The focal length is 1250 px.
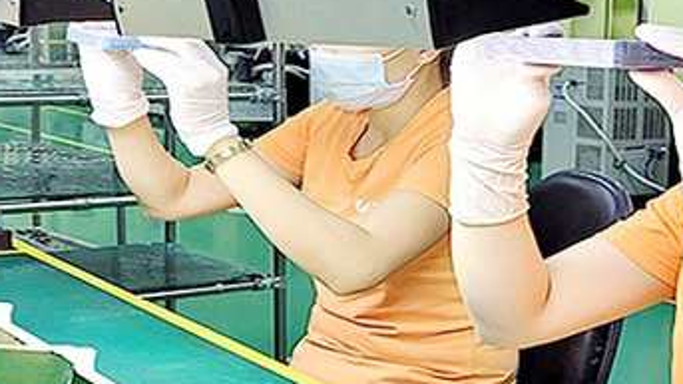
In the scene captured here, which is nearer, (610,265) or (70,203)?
(610,265)

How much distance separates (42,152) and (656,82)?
3428 mm

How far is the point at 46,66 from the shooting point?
4.39 meters

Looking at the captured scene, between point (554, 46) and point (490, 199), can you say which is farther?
point (490, 199)

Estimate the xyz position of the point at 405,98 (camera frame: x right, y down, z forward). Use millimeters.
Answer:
(101, -148, 1971)

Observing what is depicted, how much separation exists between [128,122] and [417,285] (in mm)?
613

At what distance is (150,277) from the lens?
331 centimetres

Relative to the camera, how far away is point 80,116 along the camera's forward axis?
10363 mm

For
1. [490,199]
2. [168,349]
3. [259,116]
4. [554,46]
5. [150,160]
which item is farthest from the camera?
[259,116]

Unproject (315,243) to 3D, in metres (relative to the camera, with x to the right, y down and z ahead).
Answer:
(-0.04, 0.08, 1.83)

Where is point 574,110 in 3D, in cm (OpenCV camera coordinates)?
(121, -43, 640)

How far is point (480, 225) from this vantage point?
4.70 ft

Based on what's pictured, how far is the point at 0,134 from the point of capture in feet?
28.0

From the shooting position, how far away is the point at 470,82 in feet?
4.44

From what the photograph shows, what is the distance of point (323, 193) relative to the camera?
6.81 feet

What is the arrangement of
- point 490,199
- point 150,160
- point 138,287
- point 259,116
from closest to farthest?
point 490,199 → point 150,160 → point 138,287 → point 259,116

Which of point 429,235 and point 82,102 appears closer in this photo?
point 429,235

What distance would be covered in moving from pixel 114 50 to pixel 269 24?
968 mm

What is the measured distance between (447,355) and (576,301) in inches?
16.8

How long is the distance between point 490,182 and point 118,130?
39.1 inches

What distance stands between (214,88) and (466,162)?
55 cm

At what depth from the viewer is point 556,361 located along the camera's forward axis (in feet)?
6.26

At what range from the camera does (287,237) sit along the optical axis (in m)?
1.85
